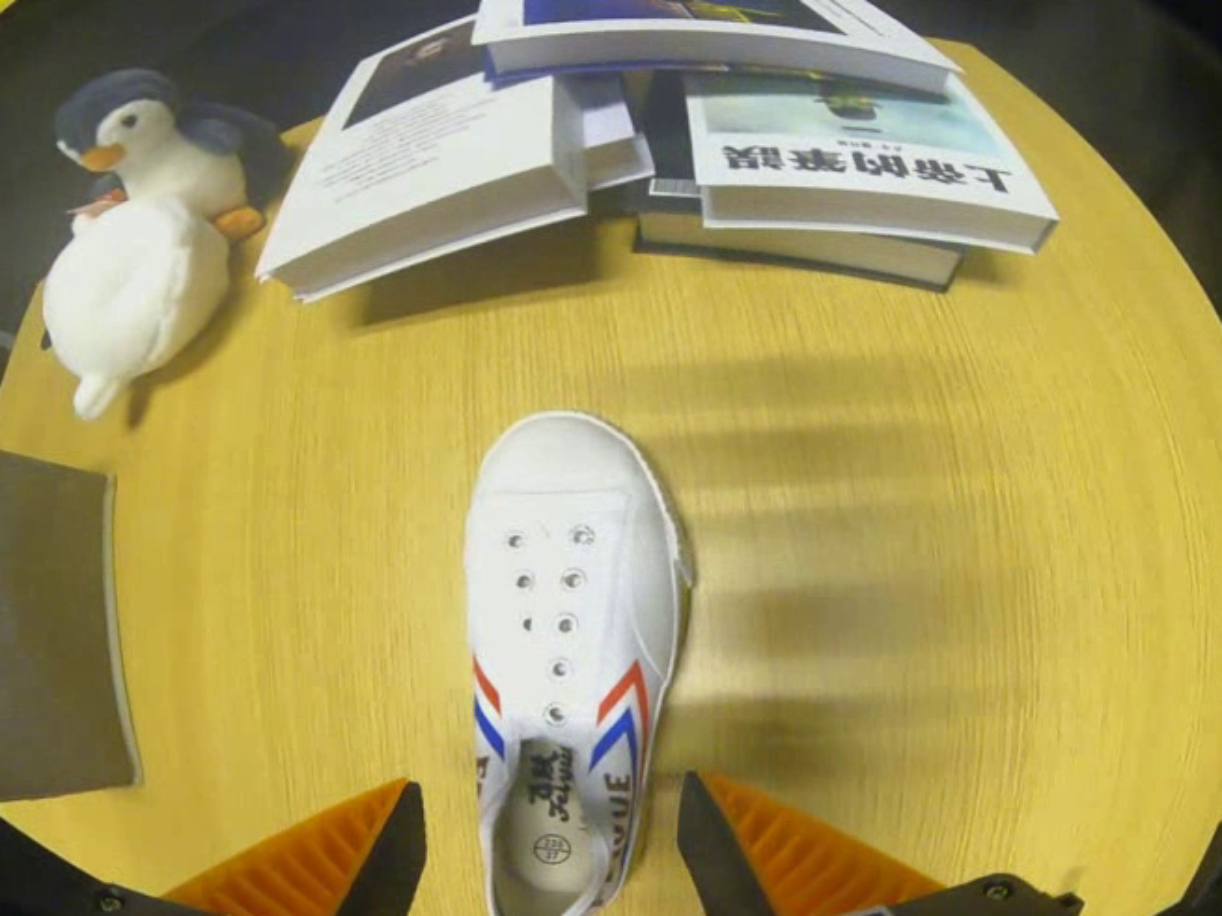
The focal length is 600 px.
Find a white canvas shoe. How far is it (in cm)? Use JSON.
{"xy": [568, 655], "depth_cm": 21.1}
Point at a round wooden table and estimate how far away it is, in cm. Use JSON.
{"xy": [978, 599], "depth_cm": 21.0}
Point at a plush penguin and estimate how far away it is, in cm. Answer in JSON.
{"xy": [185, 170], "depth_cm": 30.6}
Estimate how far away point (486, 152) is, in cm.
20.6
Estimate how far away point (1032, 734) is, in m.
0.185
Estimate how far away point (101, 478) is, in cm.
38.3
